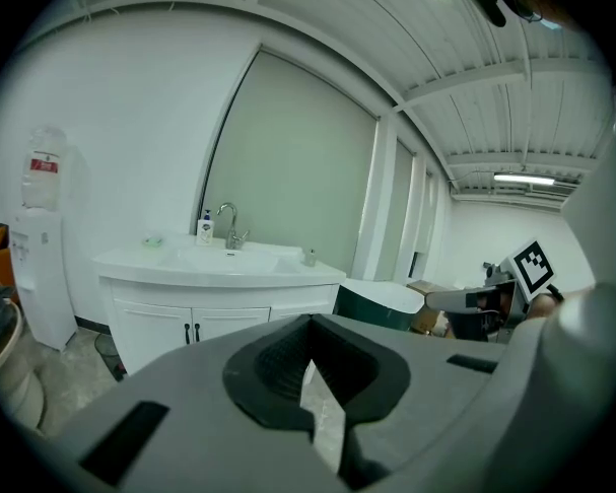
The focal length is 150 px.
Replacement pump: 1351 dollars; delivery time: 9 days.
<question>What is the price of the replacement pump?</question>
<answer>The replacement pump costs 1351 dollars.</answer>
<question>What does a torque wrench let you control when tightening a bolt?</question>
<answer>It lets you control how much turning force is applied to the bolt.</answer>
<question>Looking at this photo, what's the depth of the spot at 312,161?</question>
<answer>1.248 m</answer>
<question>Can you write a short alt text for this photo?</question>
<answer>A wide-angle view past a gripper shows a white room with a sink cabinet, a water dispenser and large windows with pale blinds.</answer>
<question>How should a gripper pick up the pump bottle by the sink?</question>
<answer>Grip its body gently, avoiding the pump.</answer>
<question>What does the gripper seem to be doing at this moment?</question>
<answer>Facing the room, holding nothing visible.</answer>
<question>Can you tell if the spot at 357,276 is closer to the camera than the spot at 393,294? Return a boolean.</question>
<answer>false</answer>
